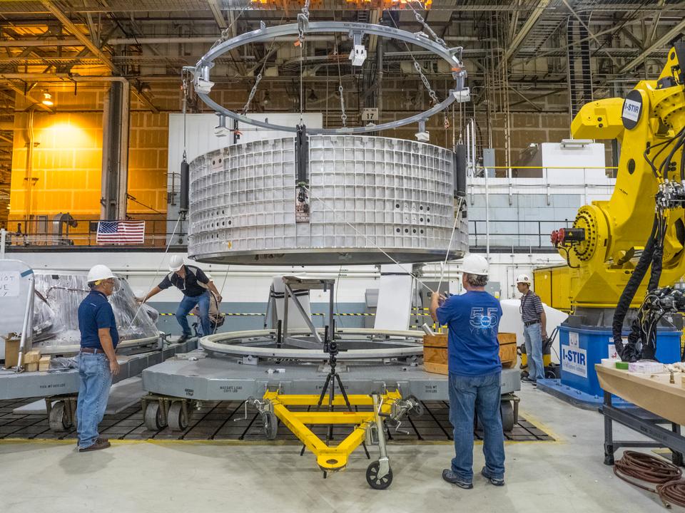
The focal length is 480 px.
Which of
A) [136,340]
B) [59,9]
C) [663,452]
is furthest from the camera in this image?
[59,9]

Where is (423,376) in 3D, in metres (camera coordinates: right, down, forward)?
(0.84, 1.24, 5.01)

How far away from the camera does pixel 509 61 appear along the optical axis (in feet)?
59.4

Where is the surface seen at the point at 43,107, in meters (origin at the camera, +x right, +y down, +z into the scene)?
(-12.30, -6.13, 19.95)

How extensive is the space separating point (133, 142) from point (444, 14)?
1335 cm

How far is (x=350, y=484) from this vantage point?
12.7 ft

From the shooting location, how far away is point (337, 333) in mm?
7883

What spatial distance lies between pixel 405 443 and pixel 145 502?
8.22ft

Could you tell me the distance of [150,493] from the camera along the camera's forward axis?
3.72m

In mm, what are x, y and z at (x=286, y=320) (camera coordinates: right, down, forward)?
(-765, 872, 6613)

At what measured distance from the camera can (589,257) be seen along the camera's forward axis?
21.0 ft

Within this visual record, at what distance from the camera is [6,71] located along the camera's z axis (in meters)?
18.5

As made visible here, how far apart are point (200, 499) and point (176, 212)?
14318 millimetres

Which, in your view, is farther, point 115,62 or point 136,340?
point 115,62

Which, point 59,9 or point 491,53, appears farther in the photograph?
point 491,53

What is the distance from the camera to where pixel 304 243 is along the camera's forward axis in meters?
5.22

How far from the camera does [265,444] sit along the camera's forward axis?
4.89 meters

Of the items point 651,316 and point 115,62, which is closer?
point 651,316

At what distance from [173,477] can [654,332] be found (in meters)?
4.19

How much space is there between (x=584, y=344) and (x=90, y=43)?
1669 centimetres

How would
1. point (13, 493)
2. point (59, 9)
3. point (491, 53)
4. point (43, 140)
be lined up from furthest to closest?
point (43, 140) > point (491, 53) > point (59, 9) > point (13, 493)

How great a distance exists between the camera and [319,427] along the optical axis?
5555mm

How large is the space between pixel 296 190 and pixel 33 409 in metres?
4.39
